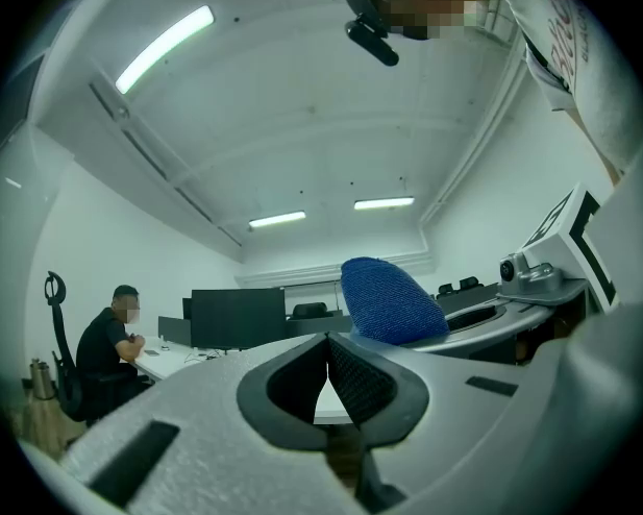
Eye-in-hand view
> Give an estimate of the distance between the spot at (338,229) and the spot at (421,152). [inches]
100.3 inches
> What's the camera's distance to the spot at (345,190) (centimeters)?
314.6 centimeters from the camera.
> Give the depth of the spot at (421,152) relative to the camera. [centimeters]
Roughly 222.3 centimeters.
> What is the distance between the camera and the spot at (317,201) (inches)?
The spot at (317,201) sits about 129.9 inches away.
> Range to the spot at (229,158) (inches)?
Depth: 80.3 inches.
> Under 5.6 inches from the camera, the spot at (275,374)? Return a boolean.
true
